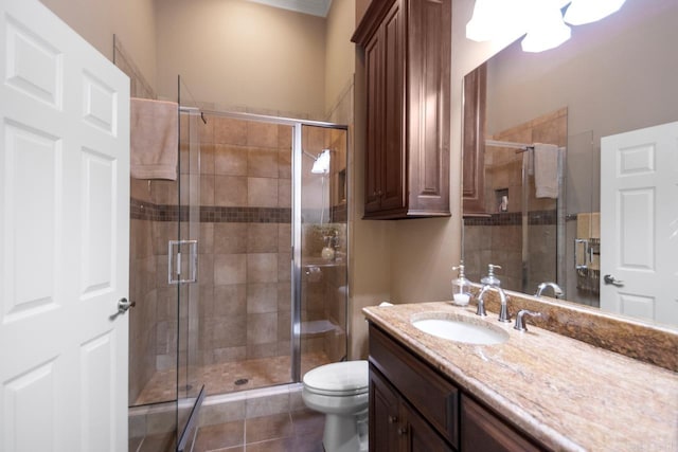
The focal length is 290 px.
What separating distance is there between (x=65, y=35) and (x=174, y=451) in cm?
208

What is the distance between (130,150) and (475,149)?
1.86m

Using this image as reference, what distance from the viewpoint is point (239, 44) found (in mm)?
2783

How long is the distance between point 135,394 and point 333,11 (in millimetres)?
3605

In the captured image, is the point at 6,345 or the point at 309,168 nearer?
the point at 6,345

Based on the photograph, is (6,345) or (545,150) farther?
(545,150)

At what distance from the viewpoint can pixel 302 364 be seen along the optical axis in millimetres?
2361

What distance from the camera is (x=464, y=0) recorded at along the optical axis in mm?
1447

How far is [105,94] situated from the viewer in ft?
4.14

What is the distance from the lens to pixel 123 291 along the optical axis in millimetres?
1369

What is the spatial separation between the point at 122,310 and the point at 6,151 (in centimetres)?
79

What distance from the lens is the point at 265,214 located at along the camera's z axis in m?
2.87

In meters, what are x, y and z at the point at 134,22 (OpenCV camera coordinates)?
(-1.48, -1.47, 2.07)

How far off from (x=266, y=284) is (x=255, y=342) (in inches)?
22.7

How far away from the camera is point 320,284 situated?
8.23ft

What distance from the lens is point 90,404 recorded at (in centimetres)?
115

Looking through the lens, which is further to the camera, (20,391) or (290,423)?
(290,423)

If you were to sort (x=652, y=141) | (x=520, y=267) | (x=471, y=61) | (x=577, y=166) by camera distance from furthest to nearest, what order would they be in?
1. (x=471, y=61)
2. (x=520, y=267)
3. (x=577, y=166)
4. (x=652, y=141)

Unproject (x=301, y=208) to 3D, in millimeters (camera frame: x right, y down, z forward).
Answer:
(-311, -149, 2365)

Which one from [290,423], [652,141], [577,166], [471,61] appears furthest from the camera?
[290,423]

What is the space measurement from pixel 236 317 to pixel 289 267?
702mm

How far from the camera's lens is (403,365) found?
3.29 feet

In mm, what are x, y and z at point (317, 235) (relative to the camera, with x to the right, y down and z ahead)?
(-184, 81, 2424)
